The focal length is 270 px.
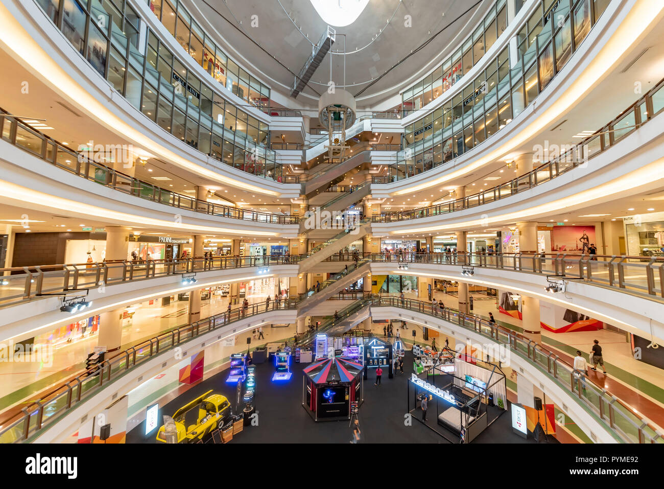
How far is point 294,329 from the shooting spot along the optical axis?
24719mm

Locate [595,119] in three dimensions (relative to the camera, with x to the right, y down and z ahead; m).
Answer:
(9.75, -4.61, 10.00)

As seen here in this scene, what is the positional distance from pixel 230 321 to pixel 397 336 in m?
12.0

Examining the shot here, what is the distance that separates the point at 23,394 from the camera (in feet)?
35.1

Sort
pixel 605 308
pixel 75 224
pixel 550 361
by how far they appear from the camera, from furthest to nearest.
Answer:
pixel 75 224
pixel 550 361
pixel 605 308

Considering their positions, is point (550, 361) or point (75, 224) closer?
point (550, 361)

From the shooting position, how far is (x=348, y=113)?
14.2 meters

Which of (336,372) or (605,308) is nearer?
(605,308)

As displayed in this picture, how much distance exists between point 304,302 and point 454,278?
10380mm

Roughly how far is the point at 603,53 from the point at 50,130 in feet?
58.1

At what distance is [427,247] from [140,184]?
21.5 m

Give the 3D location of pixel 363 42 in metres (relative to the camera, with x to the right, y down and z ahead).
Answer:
(2.59, -16.41, 21.95)

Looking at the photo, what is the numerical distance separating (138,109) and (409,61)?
21.0 meters

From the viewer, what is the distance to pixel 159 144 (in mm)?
12570

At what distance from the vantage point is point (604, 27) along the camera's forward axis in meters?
6.48

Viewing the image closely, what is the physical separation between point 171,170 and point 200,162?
1.63 meters

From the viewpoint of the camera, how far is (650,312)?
5.24 meters

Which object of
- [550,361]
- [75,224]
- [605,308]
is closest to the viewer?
[605,308]

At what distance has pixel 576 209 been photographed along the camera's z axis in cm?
908

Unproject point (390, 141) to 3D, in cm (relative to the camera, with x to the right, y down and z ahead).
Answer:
(563, -989, 2605)

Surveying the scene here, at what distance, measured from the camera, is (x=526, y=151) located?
1294cm

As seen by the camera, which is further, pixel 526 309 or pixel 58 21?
pixel 526 309

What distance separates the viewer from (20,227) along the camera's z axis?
13406 mm
